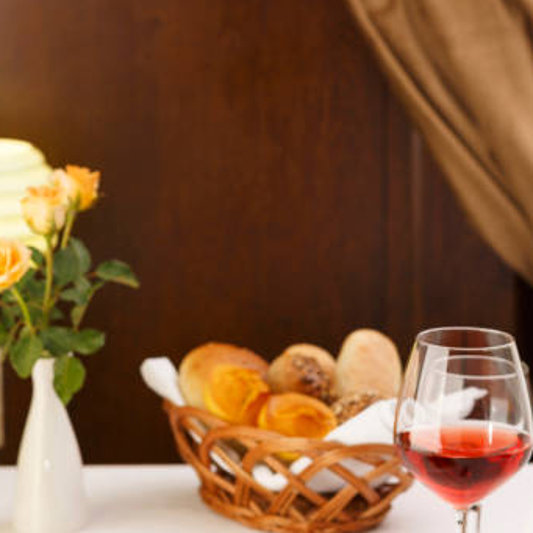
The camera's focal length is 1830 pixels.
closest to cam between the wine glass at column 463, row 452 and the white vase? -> Of the wine glass at column 463, row 452 and the white vase, the lower depth value goes to the wine glass.
